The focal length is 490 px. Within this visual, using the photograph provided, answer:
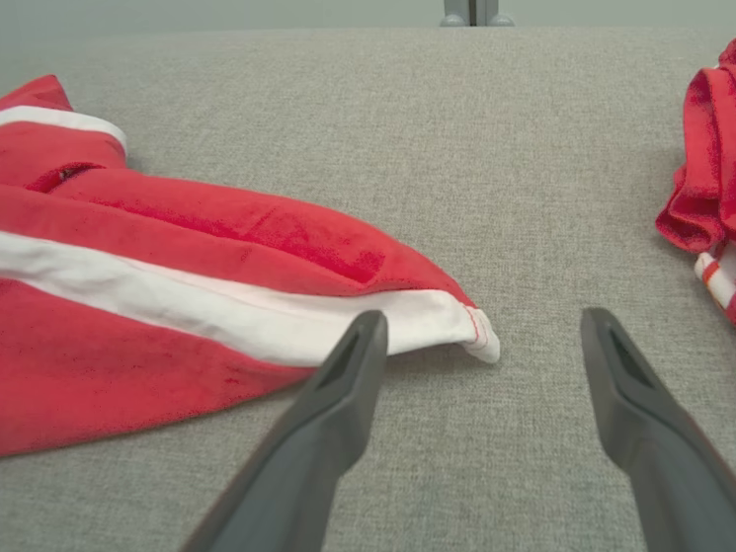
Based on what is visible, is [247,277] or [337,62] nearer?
[247,277]

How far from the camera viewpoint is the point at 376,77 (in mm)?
312

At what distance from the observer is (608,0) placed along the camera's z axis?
625 mm

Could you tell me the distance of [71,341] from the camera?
184 millimetres

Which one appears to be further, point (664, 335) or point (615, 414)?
point (664, 335)

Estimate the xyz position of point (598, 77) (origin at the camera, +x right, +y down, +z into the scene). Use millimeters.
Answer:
(139, -122, 277)

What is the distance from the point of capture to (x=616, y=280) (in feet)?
0.580

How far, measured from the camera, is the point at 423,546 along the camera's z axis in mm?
139

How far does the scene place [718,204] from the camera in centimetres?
16.6

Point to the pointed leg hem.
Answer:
(465,331)

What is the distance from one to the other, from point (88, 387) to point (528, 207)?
0.590 ft

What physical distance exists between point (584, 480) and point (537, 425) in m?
0.022

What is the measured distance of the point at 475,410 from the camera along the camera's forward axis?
158mm

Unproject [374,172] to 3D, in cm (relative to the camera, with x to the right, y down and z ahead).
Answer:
(0.4, -5.1, 24.4)

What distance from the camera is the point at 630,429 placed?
0.238 feet

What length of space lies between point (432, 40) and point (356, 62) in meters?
0.059

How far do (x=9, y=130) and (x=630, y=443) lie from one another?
10.88 inches
